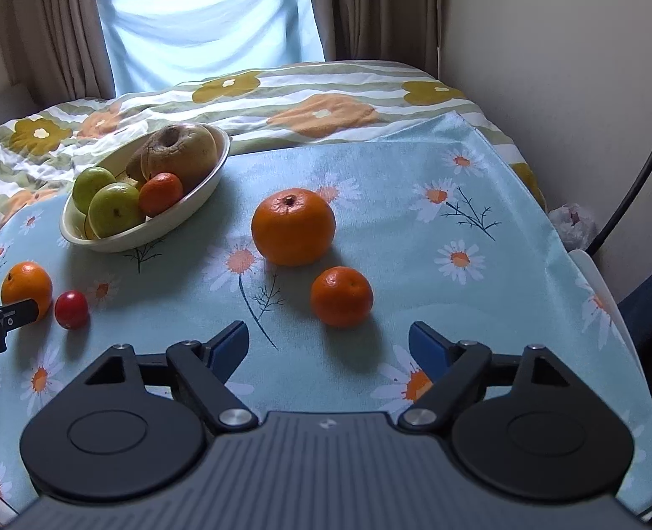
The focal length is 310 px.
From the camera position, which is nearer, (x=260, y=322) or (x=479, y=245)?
(x=260, y=322)

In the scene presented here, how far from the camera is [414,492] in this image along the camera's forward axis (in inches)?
1.51

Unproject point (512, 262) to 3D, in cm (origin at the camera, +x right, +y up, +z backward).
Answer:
(14.4, 0.0, -21.2)

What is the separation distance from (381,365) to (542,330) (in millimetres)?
115

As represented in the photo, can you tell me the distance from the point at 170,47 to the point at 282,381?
1.703 metres

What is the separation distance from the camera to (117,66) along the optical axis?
1.150 metres

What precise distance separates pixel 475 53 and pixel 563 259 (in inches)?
43.07

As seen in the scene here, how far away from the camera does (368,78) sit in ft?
3.129

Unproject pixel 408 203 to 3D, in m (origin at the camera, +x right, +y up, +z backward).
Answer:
(0.071, 0.053, -0.261)

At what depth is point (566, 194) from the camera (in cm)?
63.7

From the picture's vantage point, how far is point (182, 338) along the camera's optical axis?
19.1cm

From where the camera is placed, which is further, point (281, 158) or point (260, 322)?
point (281, 158)

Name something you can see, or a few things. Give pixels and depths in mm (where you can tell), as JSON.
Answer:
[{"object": "small mandarin", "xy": [341, 296], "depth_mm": 175}, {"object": "light blue daisy tablecloth", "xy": [406, 229], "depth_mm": 241}, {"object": "dark cable", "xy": [633, 191]}]

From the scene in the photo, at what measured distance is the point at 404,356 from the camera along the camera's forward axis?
0.177 meters

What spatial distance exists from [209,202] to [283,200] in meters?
0.111

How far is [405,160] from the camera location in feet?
0.994

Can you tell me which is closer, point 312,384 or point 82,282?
point 312,384

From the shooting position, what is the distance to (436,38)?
3.496 feet
